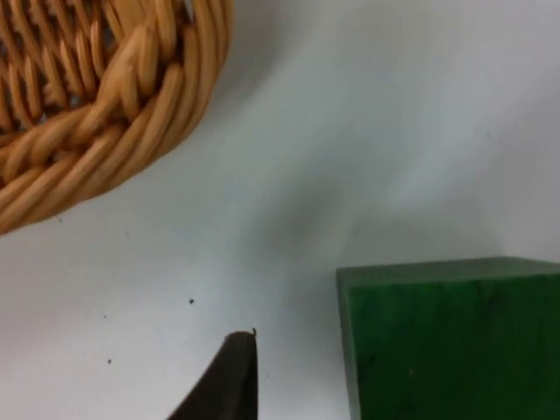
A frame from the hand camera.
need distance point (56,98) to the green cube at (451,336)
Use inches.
4.7 inches
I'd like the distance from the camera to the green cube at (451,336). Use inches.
4.2 inches
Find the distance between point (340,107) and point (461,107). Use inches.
1.4 inches
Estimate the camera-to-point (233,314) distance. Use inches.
6.2 inches
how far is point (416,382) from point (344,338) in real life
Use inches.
1.5 inches
